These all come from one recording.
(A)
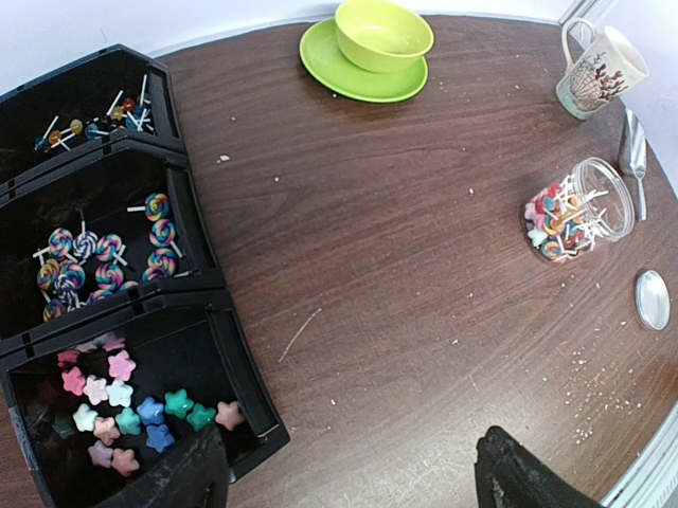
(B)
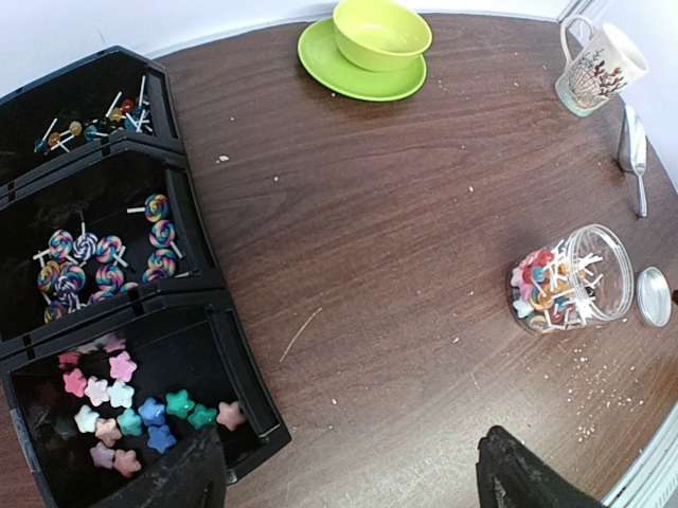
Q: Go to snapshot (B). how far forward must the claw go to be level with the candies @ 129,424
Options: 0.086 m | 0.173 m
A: 0.086 m
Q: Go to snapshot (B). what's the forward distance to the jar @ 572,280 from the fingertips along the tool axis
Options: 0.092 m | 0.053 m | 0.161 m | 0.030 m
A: 0.161 m
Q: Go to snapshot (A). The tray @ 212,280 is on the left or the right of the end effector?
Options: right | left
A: left
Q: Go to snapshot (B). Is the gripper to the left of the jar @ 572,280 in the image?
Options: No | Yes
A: Yes
